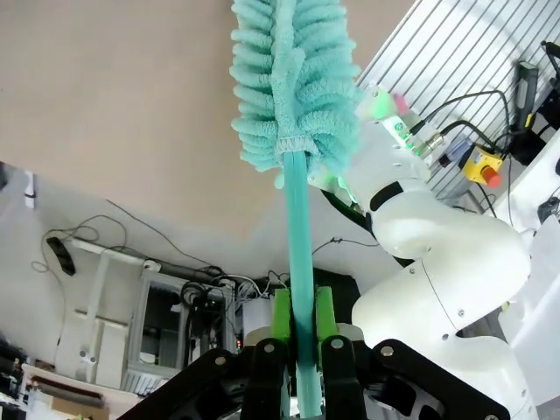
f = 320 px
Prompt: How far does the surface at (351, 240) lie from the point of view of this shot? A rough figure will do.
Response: Depth: 195 centimeters.

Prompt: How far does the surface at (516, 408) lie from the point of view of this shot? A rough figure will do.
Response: Depth: 28 centimeters.

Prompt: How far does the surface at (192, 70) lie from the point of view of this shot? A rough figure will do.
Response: Depth: 34 centimeters.

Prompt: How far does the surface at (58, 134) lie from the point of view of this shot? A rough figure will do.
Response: Depth: 36 centimeters.

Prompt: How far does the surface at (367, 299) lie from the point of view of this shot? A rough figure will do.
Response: Depth: 39 centimeters.

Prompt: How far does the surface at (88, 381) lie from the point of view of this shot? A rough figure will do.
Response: Depth: 125 centimeters.

